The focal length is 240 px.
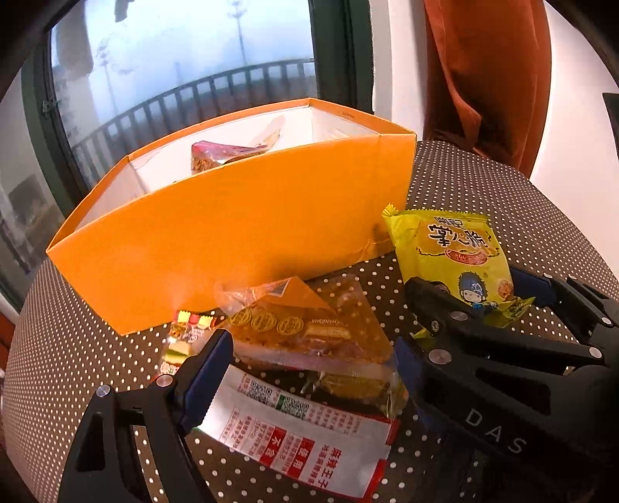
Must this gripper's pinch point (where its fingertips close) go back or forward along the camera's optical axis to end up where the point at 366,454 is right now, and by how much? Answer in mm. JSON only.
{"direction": "back", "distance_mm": 26}

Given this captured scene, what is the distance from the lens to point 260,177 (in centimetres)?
12.4

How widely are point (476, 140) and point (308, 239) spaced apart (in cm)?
49.6

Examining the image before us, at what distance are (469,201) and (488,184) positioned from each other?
10.7 cm

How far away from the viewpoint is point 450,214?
0.459ft

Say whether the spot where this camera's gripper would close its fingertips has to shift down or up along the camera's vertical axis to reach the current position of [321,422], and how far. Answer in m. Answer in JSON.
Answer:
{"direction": "down", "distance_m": 0.055}

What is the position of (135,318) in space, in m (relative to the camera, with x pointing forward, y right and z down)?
(0.164, -0.156, 0.043)

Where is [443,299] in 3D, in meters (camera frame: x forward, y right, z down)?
(0.092, 0.057, 0.013)

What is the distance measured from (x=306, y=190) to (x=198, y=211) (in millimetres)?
67

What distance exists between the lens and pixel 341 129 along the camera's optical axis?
0.240m

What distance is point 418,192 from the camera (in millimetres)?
290

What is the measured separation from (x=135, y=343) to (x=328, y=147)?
0.231 meters

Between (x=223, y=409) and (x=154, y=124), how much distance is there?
2092 millimetres

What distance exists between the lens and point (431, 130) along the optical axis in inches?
17.93

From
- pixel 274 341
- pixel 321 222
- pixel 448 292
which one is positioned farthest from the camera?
pixel 321 222

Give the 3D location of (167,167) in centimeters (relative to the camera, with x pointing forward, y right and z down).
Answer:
(28.2, -21.5, -15.2)

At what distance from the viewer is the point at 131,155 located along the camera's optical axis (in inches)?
9.54

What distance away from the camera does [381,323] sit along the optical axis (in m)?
0.173

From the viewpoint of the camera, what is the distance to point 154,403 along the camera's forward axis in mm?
55

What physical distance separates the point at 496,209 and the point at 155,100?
2120mm

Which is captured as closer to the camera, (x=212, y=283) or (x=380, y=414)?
(x=380, y=414)

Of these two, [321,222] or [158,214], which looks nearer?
[158,214]

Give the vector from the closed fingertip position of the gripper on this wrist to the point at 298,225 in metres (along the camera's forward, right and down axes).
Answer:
(0.027, -0.009, -0.064)

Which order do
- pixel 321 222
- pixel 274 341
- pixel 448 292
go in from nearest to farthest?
pixel 448 292 < pixel 274 341 < pixel 321 222

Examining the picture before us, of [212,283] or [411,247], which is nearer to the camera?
[411,247]

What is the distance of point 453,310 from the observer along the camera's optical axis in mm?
84

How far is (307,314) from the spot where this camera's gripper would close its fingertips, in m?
0.012
